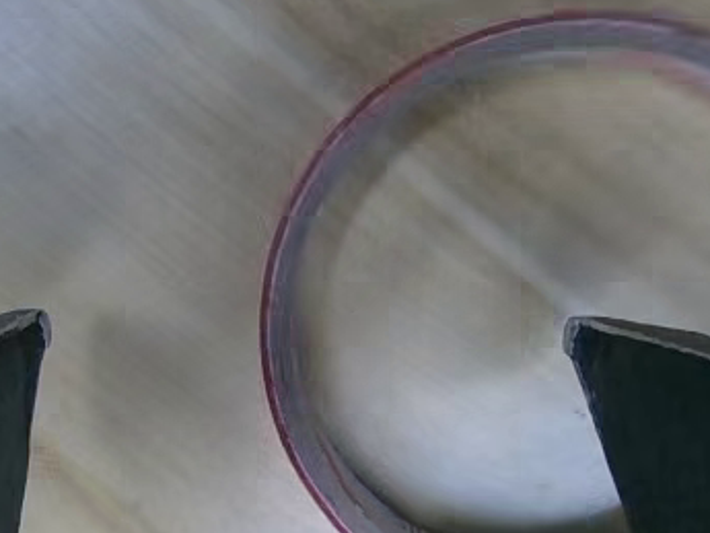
Prompt: If I'm looking through this camera, how far away is pixel (645,130), in inches? Answer in a sentence.
Response: Along the camera's viewing axis, pixel (645,130) is 4.7 inches out.

Prompt: farther from camera: pixel (643,400) than pixel (247,254)?
Response: No

Prompt: the depth at pixel (295,64), in inches? Answer in a sentence.
Response: The depth of pixel (295,64) is 4.7 inches.

Prompt: Using depth, how far is pixel (233,416) from pixel (396,145), in inches? Answer in a sentence.
Response: The real-world distance between pixel (233,416) and pixel (396,145) is approximately 1.9 inches.

Prompt: How distant is pixel (645,130) from pixel (317,443), in inches? Answer in a sentence.
Response: The distance separating pixel (317,443) and pixel (645,130) is roughly 2.6 inches.

Prompt: how far away is pixel (317,443) from the camera in this shot
Measure in inches. Answer in a sentence.
Response: The range from the camera to pixel (317,443) is 4.7 inches.

Prompt: Estimate depth: pixel (233,416). Measure in inches. Answer in a sentence.
Response: Pixel (233,416) lies at roughly 4.9 inches from the camera.

Prompt: How far from the camera would you say pixel (396,145) is, in inches? Answer in a sentence.
Response: By my estimate, pixel (396,145) is 4.7 inches from the camera.

